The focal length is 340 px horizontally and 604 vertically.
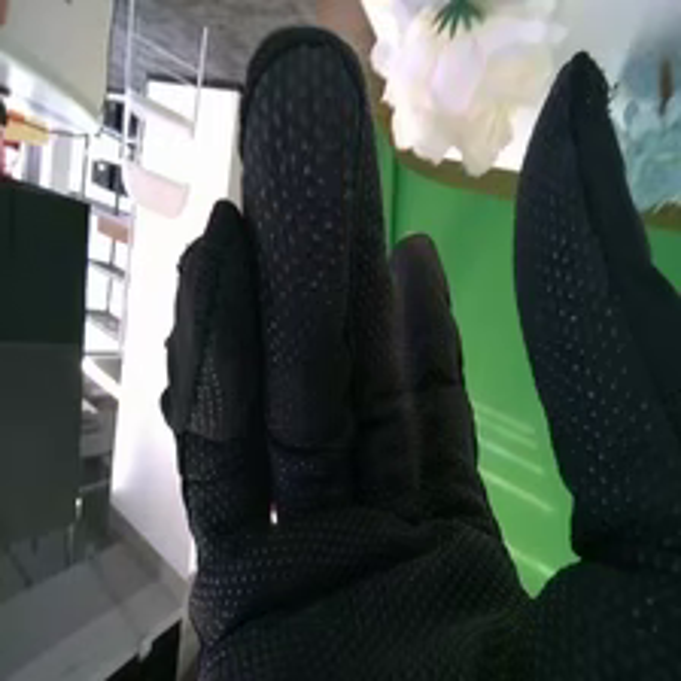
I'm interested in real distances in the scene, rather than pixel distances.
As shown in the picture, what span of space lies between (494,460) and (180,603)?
286.4 centimetres

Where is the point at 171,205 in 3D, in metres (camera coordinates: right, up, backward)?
(-1.340, 0.584, -2.662)

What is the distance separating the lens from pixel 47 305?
605 millimetres

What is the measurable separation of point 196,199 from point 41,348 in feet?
8.070

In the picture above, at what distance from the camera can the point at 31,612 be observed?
2.599 meters

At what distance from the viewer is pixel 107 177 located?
3.960 metres

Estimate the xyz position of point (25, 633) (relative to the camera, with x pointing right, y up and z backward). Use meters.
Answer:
(-2.331, -1.219, -2.509)

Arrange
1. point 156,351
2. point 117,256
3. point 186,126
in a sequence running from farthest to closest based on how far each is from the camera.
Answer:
point 117,256
point 156,351
point 186,126

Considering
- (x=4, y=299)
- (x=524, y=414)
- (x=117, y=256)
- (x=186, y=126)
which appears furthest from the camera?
(x=117, y=256)

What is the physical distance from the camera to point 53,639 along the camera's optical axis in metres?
2.528

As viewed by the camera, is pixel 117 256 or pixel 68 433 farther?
pixel 117 256

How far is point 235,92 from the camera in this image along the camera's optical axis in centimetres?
272.9

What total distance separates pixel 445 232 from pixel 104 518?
3.565 m

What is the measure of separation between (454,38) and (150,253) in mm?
3445

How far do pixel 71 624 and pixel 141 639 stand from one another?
19.96 inches

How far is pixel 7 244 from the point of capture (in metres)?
0.557

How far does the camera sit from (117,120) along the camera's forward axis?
3.229m

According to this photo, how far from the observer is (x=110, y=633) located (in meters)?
2.654

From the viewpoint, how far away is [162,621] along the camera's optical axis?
2829mm

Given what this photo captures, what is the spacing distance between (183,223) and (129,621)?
6.181ft

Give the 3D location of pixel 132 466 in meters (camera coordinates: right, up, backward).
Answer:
(-1.965, -0.671, -3.169)

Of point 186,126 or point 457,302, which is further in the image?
point 186,126

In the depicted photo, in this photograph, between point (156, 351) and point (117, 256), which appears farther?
point (117, 256)
